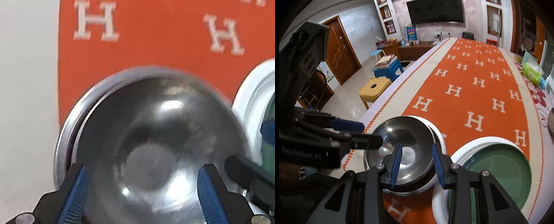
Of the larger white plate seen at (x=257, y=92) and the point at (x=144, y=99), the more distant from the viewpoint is the larger white plate seen at (x=257, y=92).
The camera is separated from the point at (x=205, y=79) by 0.265 m.
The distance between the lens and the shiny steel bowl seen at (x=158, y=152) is 0.203 m.
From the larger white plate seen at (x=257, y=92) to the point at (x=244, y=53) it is 0.057 m.
